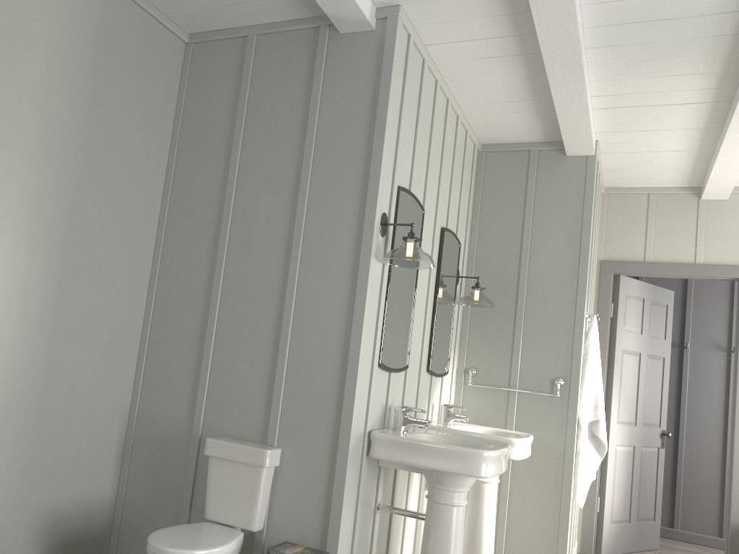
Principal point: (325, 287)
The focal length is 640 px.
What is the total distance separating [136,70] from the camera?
3.04 metres

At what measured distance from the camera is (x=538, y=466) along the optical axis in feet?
13.0

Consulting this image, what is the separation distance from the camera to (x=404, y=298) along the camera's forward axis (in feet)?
10.2

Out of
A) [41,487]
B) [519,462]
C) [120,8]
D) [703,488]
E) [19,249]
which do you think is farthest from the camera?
[703,488]

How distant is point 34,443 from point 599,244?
165 inches

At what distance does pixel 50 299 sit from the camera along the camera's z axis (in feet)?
8.76

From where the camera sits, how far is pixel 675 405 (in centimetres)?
572

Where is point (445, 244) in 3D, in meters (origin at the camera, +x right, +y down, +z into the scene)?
(0.71, -0.25, 3.73)

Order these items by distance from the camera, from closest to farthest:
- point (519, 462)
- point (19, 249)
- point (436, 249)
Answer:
point (19, 249) < point (436, 249) < point (519, 462)

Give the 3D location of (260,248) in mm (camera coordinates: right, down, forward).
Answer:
(-301, -179, 2967)

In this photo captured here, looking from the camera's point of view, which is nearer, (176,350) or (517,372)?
(176,350)

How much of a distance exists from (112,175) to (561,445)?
9.89 feet

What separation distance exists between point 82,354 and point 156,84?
1.37 meters

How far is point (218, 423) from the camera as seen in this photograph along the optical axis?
2.92m

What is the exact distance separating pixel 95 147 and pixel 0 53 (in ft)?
1.80

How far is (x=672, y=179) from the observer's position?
463 cm

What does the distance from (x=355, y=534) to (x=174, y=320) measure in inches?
51.3

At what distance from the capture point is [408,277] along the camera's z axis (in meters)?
3.14

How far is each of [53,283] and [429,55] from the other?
211cm

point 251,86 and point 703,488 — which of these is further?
point 703,488

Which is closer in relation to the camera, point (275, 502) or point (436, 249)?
point (275, 502)

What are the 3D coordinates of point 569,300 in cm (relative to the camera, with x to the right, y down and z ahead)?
(154, 9, 403)

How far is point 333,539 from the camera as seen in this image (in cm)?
259
